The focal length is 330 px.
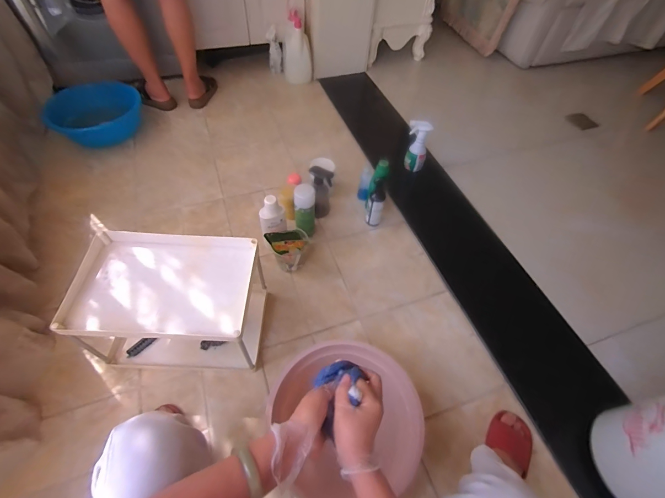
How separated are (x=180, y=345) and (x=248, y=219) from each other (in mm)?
466

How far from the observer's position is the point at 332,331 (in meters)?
0.95

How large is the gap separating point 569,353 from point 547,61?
6.170ft

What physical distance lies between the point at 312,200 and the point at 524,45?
1.76m

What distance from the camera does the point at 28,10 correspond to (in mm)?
1155

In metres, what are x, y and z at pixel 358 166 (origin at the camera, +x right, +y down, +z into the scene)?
(0.102, -0.321, 1.301)

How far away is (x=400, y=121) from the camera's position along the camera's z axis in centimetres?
198.8

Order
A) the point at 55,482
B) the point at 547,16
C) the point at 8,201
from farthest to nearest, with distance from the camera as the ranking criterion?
1. the point at 547,16
2. the point at 8,201
3. the point at 55,482

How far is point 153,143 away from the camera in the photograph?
142.9 cm

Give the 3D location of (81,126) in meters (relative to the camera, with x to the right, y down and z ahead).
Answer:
(-0.992, -0.485, 1.319)

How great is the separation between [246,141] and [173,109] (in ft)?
1.40

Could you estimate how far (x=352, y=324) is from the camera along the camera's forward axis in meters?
0.97

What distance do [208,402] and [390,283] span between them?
596 millimetres

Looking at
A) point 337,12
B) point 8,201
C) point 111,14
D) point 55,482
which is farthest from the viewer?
point 337,12

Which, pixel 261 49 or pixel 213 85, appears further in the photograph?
pixel 261 49

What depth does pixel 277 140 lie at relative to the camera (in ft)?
5.00

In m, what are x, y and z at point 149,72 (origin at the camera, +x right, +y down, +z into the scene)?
(-0.799, -0.770, 1.455)

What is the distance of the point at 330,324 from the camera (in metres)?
0.97

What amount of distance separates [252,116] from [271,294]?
0.98 meters

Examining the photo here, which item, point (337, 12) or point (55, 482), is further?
point (337, 12)

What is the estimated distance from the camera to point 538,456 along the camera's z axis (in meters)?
0.79

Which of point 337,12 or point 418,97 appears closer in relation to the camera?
point 337,12

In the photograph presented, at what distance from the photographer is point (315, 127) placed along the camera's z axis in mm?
1562
